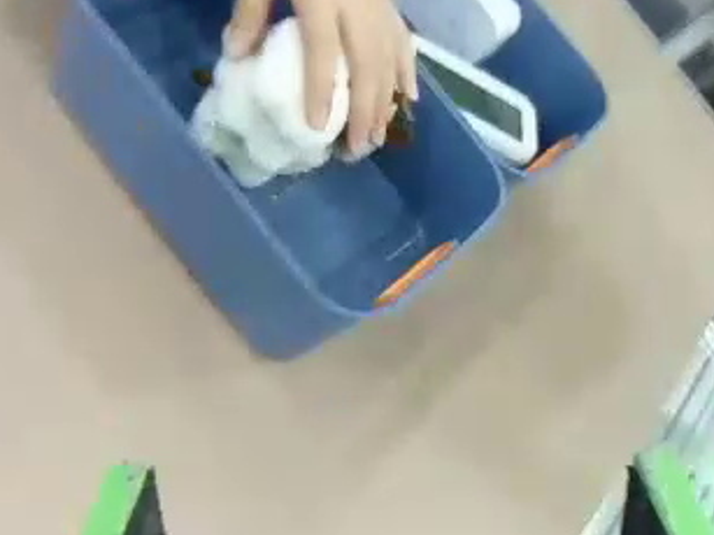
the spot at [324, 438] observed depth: 52.4 centimetres
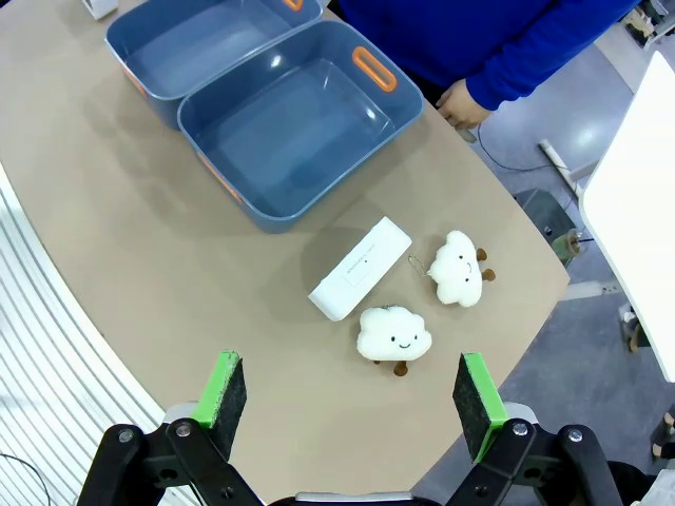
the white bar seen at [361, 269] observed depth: 43.4 centimetres
